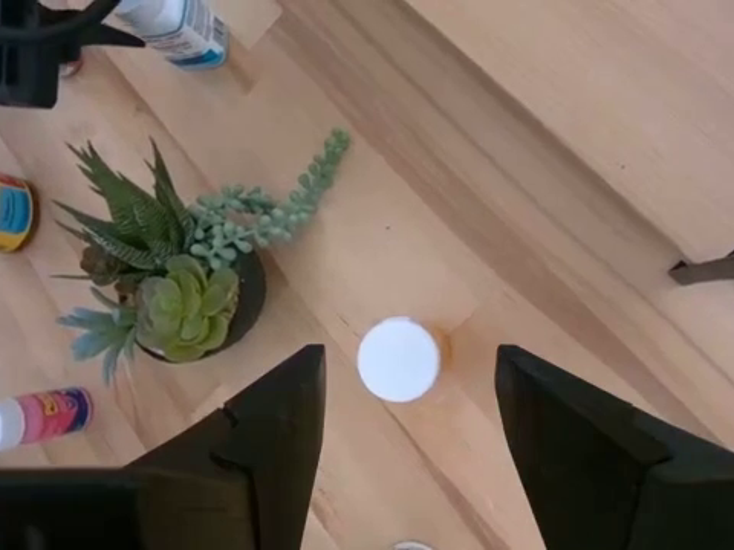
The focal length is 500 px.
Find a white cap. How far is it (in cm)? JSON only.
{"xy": [398, 359], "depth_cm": 26.9}
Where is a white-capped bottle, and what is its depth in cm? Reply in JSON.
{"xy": [178, 25], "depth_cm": 35.0}
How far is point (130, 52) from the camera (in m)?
0.43
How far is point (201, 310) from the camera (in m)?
0.30
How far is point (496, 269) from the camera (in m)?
0.32
